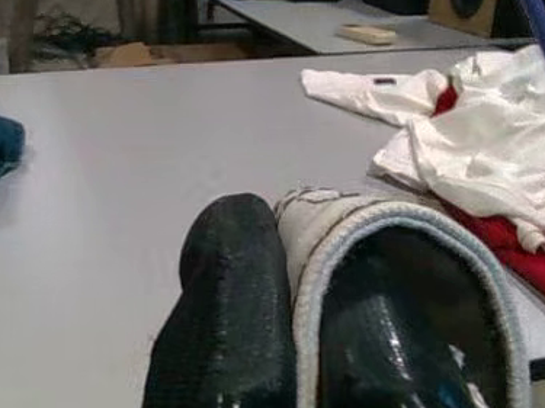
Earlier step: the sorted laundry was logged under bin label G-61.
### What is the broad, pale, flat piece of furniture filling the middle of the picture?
A table

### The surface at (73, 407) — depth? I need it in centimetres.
28.9 cm, roughly.

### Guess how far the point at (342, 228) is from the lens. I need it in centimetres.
I'd estimate 6.9 cm.

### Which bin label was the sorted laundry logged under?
G-61

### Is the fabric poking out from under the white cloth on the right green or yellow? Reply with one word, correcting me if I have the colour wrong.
Red

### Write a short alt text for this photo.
Two black gripper fingers, one ringed by pale fabric, over a light tabletop with crumpled cloth to the right.

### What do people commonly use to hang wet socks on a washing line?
Clothes pegs

